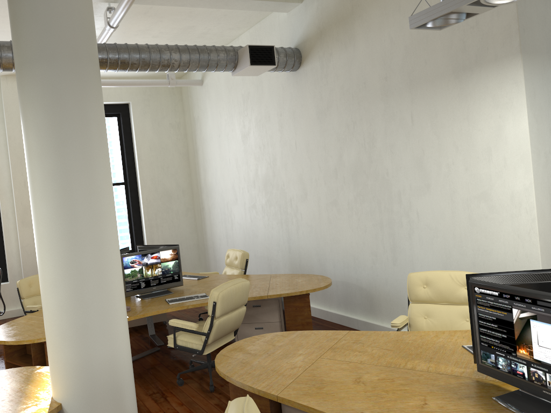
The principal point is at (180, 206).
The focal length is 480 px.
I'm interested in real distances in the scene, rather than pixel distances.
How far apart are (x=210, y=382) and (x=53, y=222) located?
2573 millimetres

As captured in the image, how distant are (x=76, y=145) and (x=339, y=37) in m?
4.27

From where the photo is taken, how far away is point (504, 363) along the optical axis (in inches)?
94.0

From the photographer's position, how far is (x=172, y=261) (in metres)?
5.91

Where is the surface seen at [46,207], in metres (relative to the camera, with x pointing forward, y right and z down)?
(2.81, -0.79, 0.00)

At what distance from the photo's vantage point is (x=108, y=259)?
114 inches

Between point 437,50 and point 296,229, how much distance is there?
10.3ft

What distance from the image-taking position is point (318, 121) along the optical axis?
631 cm

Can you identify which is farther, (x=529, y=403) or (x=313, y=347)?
(x=313, y=347)

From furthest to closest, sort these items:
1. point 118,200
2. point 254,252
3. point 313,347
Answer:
1. point 118,200
2. point 254,252
3. point 313,347

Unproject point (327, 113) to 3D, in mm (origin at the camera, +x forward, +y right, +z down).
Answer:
(6134, 1893, -1200)

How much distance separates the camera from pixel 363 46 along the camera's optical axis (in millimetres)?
5460

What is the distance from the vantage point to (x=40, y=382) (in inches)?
128

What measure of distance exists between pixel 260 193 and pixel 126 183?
335 cm

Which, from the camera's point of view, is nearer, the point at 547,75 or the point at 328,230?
the point at 547,75

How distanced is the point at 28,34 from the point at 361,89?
410cm

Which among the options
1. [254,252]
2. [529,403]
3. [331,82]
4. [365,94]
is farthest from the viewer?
[254,252]

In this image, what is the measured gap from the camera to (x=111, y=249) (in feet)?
9.60

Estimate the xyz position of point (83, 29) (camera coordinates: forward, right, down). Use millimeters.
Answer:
(2870, -584, -1066)

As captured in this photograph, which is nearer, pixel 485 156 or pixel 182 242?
pixel 485 156

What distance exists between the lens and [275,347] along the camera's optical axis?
345 centimetres

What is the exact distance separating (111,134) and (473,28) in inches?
587

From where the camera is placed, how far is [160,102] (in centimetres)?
1010
